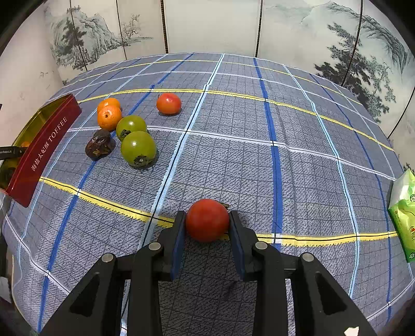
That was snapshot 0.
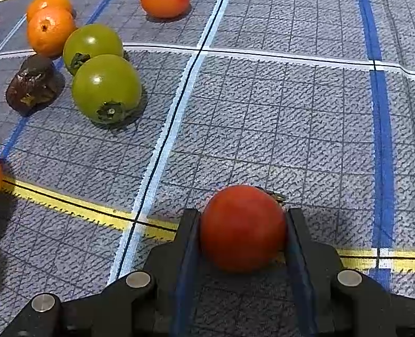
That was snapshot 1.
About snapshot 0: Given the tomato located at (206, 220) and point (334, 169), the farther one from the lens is point (334, 169).
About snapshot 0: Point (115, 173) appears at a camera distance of 15 cm.
